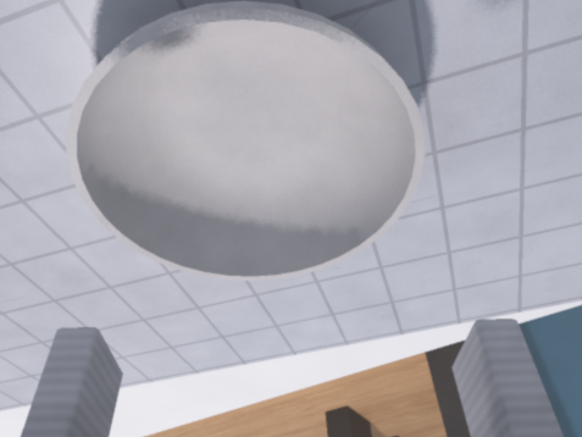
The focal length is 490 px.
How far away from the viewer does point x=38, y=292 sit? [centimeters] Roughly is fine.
26

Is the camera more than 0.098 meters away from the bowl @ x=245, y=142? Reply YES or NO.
YES.

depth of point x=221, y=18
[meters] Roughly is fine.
0.12

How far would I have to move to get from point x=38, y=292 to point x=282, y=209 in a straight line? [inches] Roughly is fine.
6

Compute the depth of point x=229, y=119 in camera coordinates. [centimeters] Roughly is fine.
18

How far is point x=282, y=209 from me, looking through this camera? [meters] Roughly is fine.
0.20

